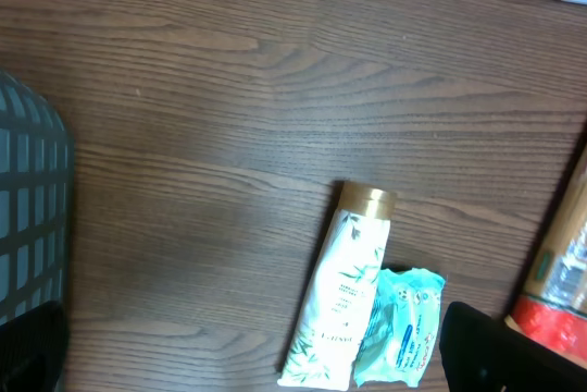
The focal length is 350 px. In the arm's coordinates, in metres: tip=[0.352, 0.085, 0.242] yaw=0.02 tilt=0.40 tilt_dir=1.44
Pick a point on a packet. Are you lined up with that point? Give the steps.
Packet: pixel (396, 348)
Where the gripper would land: (232, 217)
Gap right in the picture ~ 0.155 m
Gap up in the picture ~ -0.120 m
Picture right, in the arm's axes = (cos(yaw), sin(yaw)) = (cos(0.02), sin(0.02)) = (1.000, 0.020)
Picture up, in the arm's axes = (-sin(yaw), cos(yaw)) = (-0.020, 1.000)
Move = gap right * picture right + gap up * picture up = 0.155 * (1.000, 0.020) + (-0.120) * (-0.020, 1.000) = (0.157, -0.117) m
New position = tip + move = (0.352, 0.085) + (0.157, -0.117) = (0.509, -0.032) m
Length of the move = sqrt(0.157**2 + (-0.117)**2) = 0.196 m
Lined up (within 0.02 m)? 0.196 >= 0.02, so no
